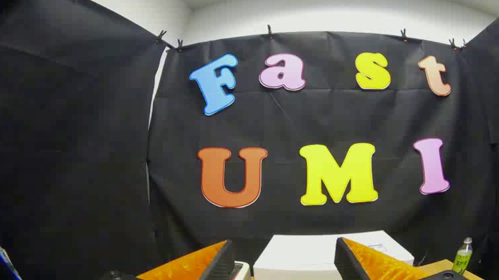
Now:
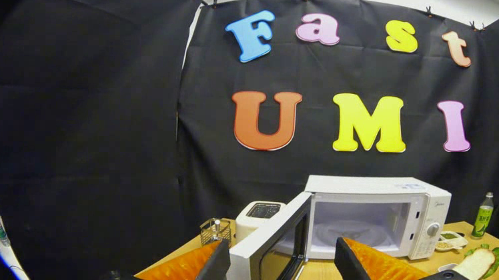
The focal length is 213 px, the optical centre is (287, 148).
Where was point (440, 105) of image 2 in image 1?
[416, 145]
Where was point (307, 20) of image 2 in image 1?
[271, 63]
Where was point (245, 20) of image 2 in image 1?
[208, 66]
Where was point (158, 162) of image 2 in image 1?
[133, 217]
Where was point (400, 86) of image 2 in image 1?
[372, 129]
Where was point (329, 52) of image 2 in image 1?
[294, 98]
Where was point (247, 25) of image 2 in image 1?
[210, 72]
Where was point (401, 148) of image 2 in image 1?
[373, 197]
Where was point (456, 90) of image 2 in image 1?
[434, 124]
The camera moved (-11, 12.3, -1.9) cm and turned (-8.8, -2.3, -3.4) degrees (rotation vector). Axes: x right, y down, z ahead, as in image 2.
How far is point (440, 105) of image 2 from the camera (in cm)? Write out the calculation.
Same point in image 1: (416, 145)
Lens distortion: too large to triangulate
Depth ≈ 78.3 cm
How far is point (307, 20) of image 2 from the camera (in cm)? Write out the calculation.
Same point in image 1: (271, 63)
Lens distortion: too large to triangulate
Depth ≈ 88.0 cm
